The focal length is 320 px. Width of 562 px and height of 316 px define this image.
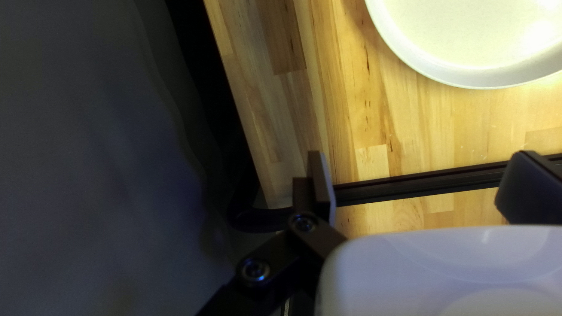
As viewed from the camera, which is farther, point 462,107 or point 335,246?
point 462,107

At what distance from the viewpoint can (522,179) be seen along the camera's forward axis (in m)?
0.135

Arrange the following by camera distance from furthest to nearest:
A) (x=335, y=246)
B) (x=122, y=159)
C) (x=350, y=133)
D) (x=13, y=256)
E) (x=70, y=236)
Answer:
(x=350, y=133) → (x=122, y=159) → (x=70, y=236) → (x=13, y=256) → (x=335, y=246)

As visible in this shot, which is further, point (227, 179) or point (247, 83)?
point (227, 179)

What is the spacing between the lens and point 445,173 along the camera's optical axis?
359 mm

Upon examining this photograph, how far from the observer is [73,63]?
28.6 cm

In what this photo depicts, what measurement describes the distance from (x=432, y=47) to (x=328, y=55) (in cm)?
9.6

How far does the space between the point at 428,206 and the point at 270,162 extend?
0.199 metres

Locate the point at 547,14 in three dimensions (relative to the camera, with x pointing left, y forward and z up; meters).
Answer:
(-0.233, 0.283, 0.125)

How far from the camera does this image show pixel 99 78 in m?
0.312

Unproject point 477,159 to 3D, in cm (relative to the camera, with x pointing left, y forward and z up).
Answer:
(-21.6, 35.2, -0.2)

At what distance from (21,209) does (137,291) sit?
13.7 centimetres

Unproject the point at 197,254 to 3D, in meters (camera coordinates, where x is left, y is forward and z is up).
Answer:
(0.112, 0.422, -0.128)

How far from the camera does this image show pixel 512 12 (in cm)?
28.5

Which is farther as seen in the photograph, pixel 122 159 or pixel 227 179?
pixel 227 179

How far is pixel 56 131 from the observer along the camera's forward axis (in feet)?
0.857

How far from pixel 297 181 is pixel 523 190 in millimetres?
95

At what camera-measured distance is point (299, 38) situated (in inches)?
12.40

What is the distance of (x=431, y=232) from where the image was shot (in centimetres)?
7.8

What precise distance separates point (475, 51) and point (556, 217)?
235 mm

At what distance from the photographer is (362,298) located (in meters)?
0.065

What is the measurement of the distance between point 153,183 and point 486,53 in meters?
0.363

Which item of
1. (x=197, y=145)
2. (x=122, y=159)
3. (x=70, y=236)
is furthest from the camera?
(x=197, y=145)
